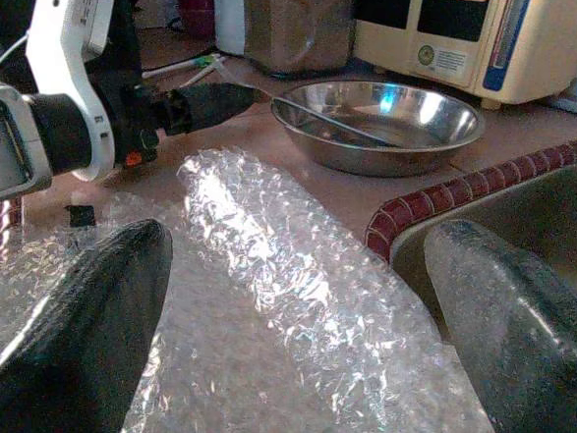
Which is at a greater distance from the camera, point [555, 17] or point [86, 222]? Point [555, 17].
i need the depth for point [131, 111]
No need to be exact. 25 centimetres.
How much distance separates the camera from point [490, 42]? No need to be exact. 35 centimetres.
Find which of point [359, 16] and point [256, 302] lies farther from the camera. Point [359, 16].
